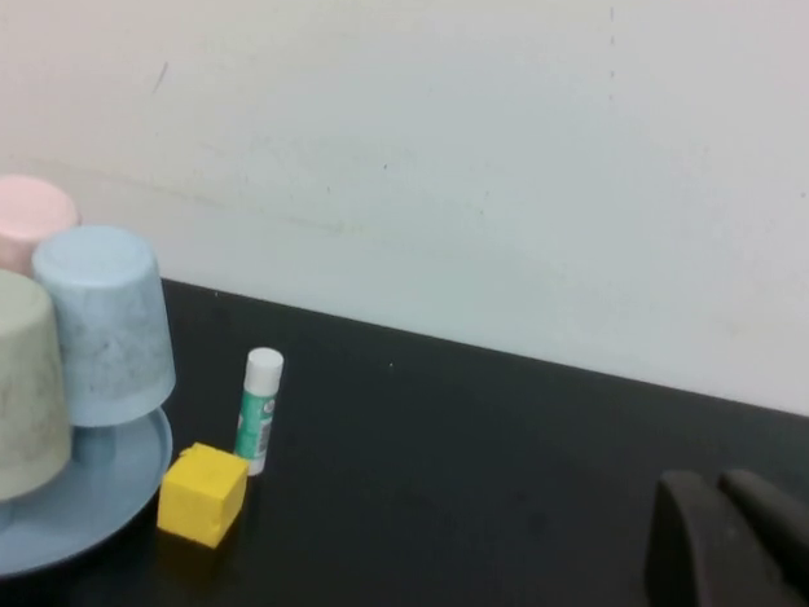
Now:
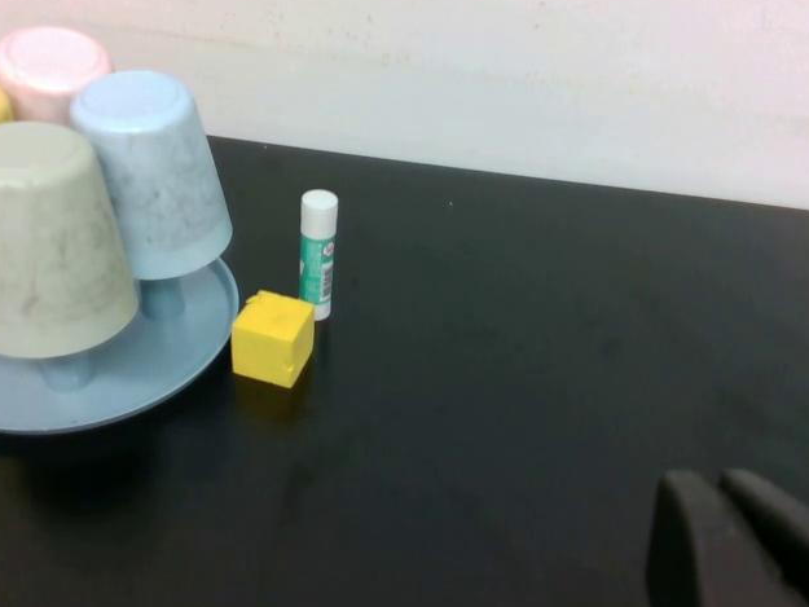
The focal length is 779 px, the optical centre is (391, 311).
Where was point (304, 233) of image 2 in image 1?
[247, 389]
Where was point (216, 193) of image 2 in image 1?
[165, 346]
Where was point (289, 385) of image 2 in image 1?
[213, 544]
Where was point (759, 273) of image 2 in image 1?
[679, 458]
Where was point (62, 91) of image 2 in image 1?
[27, 238]
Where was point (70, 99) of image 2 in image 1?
[34, 247]
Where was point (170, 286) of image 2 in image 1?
[104, 434]
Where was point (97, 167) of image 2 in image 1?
[52, 317]
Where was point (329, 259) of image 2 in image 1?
[268, 416]
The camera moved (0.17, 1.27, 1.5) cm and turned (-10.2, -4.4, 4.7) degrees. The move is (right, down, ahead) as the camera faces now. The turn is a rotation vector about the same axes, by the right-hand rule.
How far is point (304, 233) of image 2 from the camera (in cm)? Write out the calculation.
In image 1: (247, 389)
Lens distortion: small
Corrected for the turn = (247, 389) rotated by (10.2, 4.4, -4.7) degrees = (310, 259)
Parallax in y = 259 - 233 = 26 px
Pixels from centre = 259 - 311 = -52 px
Depth = (focal length * move down - pixels from centre * move ahead) / parallax = (779 * 1.27 - (-52) * 1.5) / 26 = (989.33 - (-78)) / 26 = 1067.33 / 26 = 41.1 cm
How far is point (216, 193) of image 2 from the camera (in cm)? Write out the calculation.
In image 1: (165, 346)
Lens distortion: small
Corrected for the turn = (165, 346) rotated by (10.2, 4.4, -4.7) degrees = (225, 223)
Parallax in y = 223 - 193 = 30 px
Pixels from centre = 223 - 311 = -88 px
Depth = (focal length * move down - pixels from centre * move ahead) / parallax = (779 * 1.27 - (-88) * 1.5) / 30 = (989.33 - (-132)) / 30 = 1121.33 / 30 = 37.4 cm
